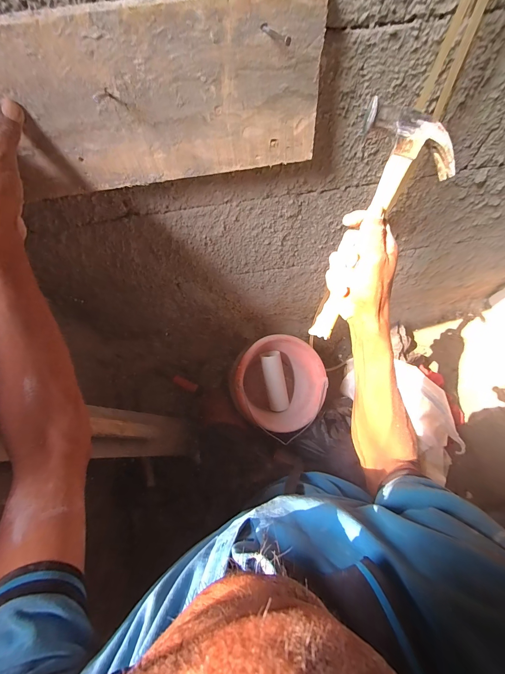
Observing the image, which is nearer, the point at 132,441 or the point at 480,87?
the point at 480,87

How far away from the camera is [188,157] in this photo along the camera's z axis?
0.363 meters

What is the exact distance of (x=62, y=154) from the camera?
1.133 feet

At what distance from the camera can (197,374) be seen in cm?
99.6

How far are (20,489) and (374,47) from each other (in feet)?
1.953

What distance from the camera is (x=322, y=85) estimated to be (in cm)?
34.1

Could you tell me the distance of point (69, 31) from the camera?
254 millimetres

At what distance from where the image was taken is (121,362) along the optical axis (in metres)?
0.904

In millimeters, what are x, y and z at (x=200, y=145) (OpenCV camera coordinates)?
(-67, -250, 353)

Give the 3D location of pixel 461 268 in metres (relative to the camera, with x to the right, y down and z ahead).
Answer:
(0.606, -0.199, 0.787)

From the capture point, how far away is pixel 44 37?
255 millimetres

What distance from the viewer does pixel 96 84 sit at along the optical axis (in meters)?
0.293

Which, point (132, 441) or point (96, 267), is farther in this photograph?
point (132, 441)

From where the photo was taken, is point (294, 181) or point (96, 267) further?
point (96, 267)

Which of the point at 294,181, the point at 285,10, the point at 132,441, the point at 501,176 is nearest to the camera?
the point at 285,10

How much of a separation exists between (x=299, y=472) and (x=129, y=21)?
2.346 ft

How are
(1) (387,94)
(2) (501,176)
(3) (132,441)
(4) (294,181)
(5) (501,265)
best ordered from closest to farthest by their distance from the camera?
1. (1) (387,94)
2. (4) (294,181)
3. (2) (501,176)
4. (3) (132,441)
5. (5) (501,265)

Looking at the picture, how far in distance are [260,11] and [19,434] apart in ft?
1.568

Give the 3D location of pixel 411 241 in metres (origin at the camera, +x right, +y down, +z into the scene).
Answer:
(0.376, -0.226, 0.643)

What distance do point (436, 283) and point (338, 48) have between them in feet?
2.433

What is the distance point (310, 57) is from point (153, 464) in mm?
904

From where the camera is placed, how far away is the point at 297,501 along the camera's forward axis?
0.944 feet

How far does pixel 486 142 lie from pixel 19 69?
64.5cm
